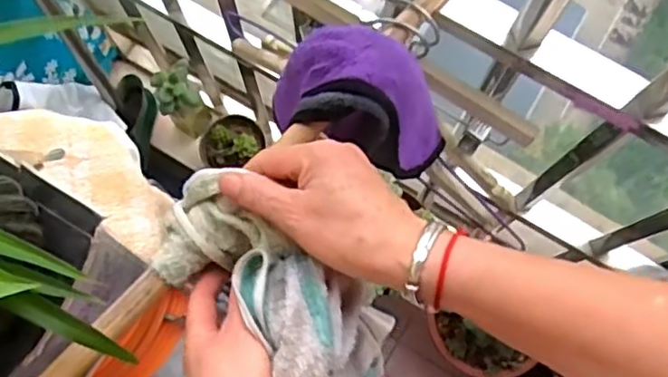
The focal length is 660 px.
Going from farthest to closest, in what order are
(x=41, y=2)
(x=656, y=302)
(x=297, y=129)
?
(x=41, y=2) > (x=297, y=129) > (x=656, y=302)

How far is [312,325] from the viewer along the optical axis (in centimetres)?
36.1

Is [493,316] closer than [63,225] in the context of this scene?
Yes

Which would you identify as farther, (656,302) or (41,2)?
(41,2)

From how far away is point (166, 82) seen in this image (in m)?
1.04

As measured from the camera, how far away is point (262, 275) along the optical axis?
377mm

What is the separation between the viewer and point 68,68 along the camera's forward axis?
3.504 ft

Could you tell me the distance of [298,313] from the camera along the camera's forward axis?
364 mm

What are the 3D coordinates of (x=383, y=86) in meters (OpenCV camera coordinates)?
(0.033, -0.068, 0.445)

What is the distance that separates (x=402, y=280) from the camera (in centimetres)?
33.8

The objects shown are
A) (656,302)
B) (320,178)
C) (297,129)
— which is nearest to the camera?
(656,302)

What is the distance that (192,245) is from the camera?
0.42m

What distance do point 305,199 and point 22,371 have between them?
23.5 cm

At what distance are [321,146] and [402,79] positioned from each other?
4.30 inches

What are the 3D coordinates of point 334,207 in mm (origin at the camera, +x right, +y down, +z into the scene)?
(0, 10, 355)

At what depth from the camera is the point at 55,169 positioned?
0.65 metres

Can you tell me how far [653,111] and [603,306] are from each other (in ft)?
0.80

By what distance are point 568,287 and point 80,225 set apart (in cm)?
33.3

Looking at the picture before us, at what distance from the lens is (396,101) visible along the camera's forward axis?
458 mm

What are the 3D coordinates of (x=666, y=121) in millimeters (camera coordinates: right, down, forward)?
(242, -48, 482)

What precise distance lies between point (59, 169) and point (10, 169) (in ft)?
0.60

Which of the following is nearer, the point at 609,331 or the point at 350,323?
the point at 609,331

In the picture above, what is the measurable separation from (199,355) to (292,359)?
0.200ft
